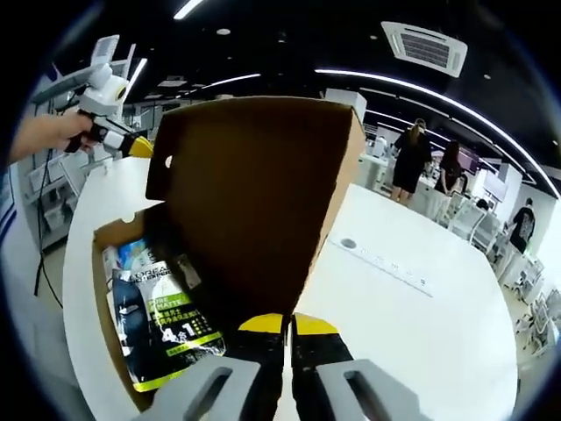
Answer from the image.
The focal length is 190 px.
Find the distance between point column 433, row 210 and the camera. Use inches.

about 82.8in

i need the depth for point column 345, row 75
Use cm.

about 344.9cm

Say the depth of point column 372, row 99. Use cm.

about 446.3cm

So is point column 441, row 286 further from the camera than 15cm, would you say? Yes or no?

yes

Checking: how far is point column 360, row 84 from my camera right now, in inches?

about 146.9in

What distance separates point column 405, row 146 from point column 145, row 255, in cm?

about 286.6cm

